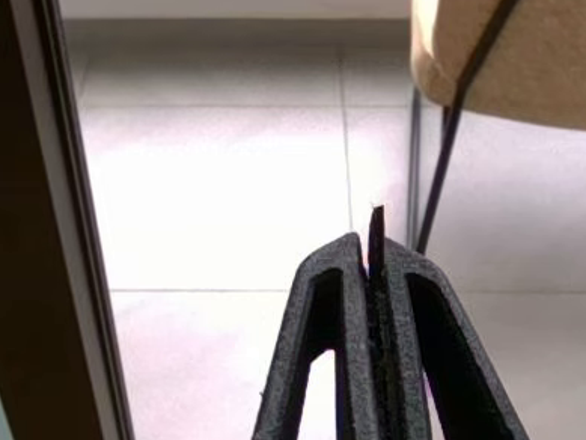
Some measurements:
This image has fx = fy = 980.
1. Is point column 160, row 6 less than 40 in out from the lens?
no
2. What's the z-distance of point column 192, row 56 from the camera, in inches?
90.9 in
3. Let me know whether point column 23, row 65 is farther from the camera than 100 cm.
no
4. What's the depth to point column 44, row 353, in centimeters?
69.0 cm
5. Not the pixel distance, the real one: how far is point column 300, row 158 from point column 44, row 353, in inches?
53.4 in
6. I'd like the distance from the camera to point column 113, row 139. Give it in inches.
81.3 in
